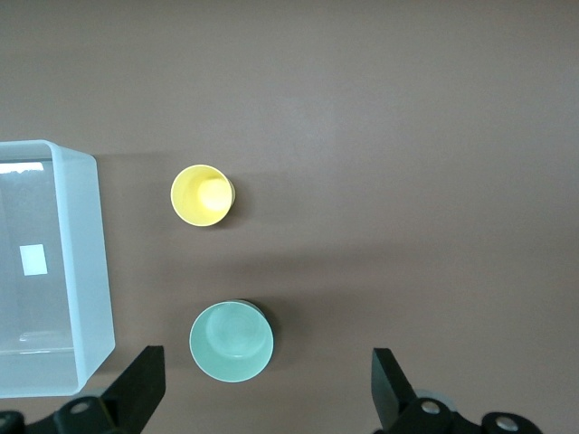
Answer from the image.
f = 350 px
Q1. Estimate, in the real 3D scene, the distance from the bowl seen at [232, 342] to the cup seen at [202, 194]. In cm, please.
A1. about 23.0 cm

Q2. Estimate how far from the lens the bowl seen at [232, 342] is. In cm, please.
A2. about 53.8 cm

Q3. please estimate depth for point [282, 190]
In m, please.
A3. about 0.513 m

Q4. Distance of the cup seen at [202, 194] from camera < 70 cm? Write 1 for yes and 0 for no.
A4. 1

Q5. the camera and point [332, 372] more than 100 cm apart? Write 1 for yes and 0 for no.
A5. 0

